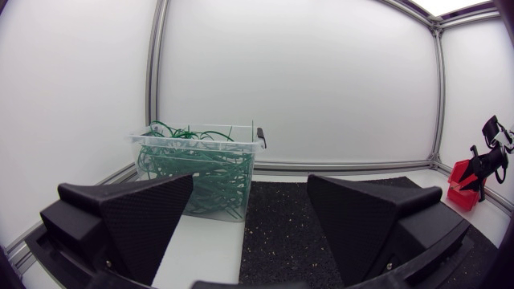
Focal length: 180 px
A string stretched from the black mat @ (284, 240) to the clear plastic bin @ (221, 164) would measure 17.8 cm.
